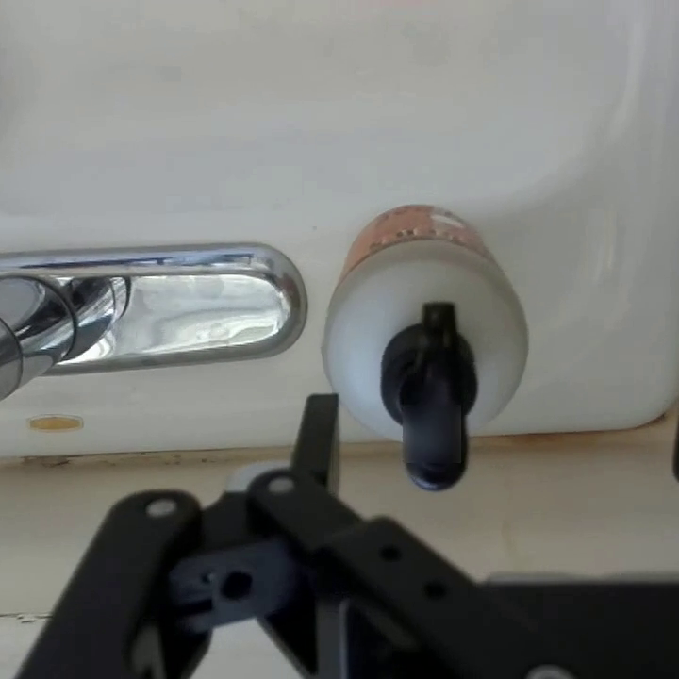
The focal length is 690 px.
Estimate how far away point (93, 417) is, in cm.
34.7
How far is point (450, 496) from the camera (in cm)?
33.0
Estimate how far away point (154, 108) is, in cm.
49.0
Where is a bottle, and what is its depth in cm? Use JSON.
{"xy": [425, 338], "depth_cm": 17.9}
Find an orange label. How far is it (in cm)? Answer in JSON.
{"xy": [434, 229], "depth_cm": 22.9}
